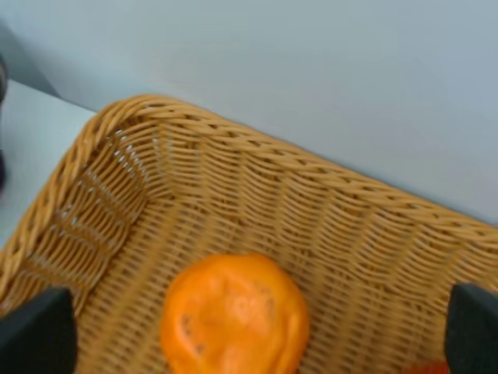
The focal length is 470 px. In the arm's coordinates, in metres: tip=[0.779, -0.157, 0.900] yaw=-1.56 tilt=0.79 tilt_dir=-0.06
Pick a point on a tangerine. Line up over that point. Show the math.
Tangerine: pixel (233, 315)
Spot straight below the gripper: (242, 343)
Gap right in the picture ≈ -0.004 m
Gap up in the picture ≈ 0.012 m
Picture right, in the arm's axes = (cos(yaw), sin(yaw)) = (cos(-1.56), sin(-1.56)) = (0.011, -1.000)
Picture up, in the arm's axes = (-sin(yaw), cos(yaw)) = (1.000, 0.011)
Move = gap right × picture right + gap up × picture up = -0.004 × (0.011, -1.000) + 0.012 × (1.000, 0.011) = (0.012, 0.004) m
Goal = tip + move = (0.779, -0.157) + (0.012, 0.004) = (0.791, -0.153) m
Length of the move = √(0.012² + 0.004²) = 0.013 m
Already lined up (within 0.02 m)? 0.013 < 0.02, so yes
